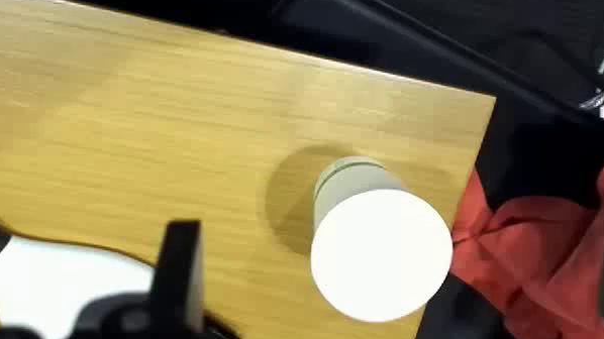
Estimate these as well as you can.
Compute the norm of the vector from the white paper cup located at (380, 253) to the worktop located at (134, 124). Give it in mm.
approx 198 millimeters
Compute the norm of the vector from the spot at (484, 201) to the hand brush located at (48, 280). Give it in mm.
approx 532 millimeters
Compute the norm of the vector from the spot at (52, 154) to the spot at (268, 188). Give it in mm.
approx 160 millimeters
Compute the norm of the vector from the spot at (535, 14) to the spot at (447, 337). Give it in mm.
approx 662 millimeters
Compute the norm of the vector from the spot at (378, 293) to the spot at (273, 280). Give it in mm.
approx 125 millimeters
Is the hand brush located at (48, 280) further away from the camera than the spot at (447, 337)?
No.
